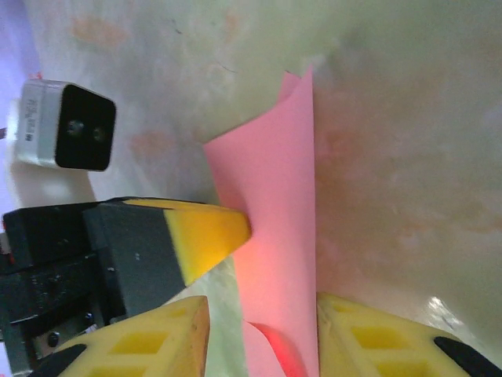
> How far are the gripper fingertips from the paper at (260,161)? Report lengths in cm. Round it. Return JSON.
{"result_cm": 7}
